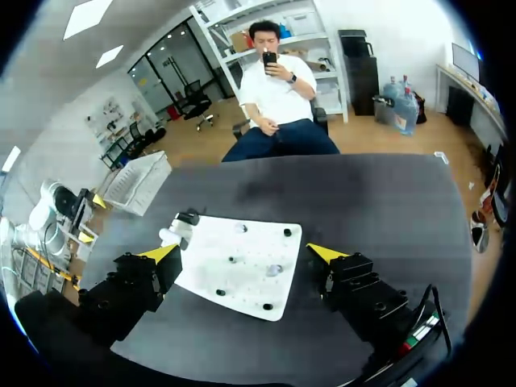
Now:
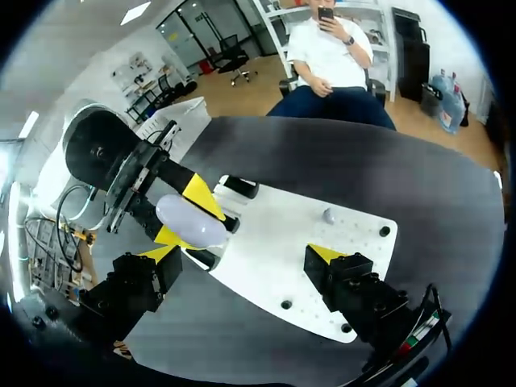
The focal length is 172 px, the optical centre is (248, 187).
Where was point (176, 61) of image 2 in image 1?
[145, 107]
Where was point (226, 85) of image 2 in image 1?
[192, 130]
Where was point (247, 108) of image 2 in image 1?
[212, 152]
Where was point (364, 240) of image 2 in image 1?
[274, 243]
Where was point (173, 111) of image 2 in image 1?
[142, 163]
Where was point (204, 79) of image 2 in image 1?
[172, 125]
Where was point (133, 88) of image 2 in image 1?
[106, 134]
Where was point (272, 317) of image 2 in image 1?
[215, 306]
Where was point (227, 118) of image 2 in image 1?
[184, 167]
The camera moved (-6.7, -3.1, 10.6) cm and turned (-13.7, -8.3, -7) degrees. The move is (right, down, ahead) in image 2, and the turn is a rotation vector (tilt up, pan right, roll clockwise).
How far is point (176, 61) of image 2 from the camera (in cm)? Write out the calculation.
Match in image 1: (145, 107)
Lens distortion: too large to triangulate
Estimated depth ~ 372.9 cm
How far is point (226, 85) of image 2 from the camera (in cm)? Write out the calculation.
Match in image 1: (192, 130)
Lens distortion: too large to triangulate
Estimated depth ~ 276.7 cm
